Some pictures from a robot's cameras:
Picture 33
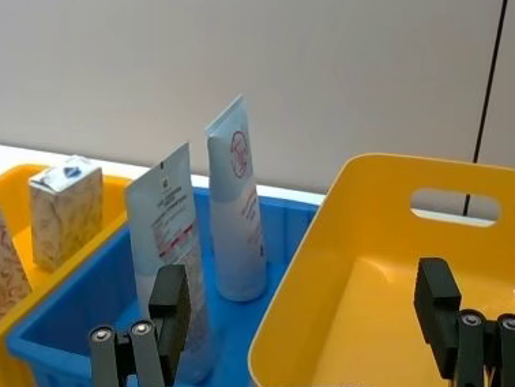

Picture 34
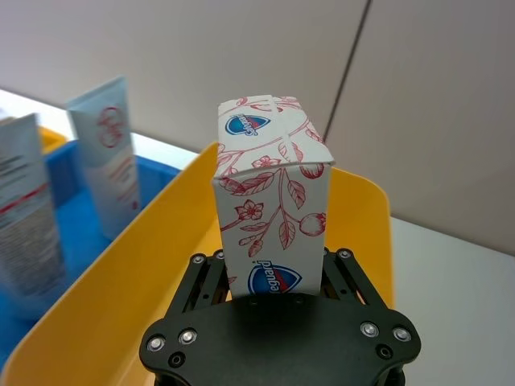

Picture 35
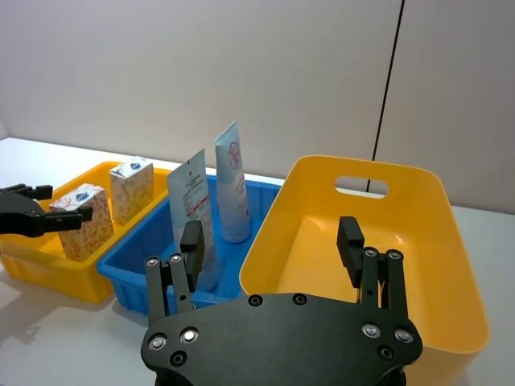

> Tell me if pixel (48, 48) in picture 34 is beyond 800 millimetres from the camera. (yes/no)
no
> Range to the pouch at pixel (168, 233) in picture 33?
336 millimetres
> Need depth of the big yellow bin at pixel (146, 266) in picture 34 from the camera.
261 millimetres
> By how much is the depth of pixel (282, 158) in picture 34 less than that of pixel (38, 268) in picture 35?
282 millimetres
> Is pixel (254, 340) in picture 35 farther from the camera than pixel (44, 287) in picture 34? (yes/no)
no
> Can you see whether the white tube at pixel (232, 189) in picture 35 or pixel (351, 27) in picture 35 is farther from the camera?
pixel (351, 27) in picture 35
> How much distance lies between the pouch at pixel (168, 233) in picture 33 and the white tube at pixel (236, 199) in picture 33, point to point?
91 millimetres
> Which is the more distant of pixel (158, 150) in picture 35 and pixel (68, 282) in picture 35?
pixel (158, 150) in picture 35
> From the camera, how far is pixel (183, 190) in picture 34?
297 millimetres
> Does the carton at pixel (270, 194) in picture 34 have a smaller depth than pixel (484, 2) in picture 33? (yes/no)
yes
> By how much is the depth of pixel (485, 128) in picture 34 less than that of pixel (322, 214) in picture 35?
94 millimetres
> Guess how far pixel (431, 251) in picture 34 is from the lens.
432 millimetres
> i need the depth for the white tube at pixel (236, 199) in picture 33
415 millimetres
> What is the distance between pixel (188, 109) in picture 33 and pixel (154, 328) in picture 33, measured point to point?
541 millimetres
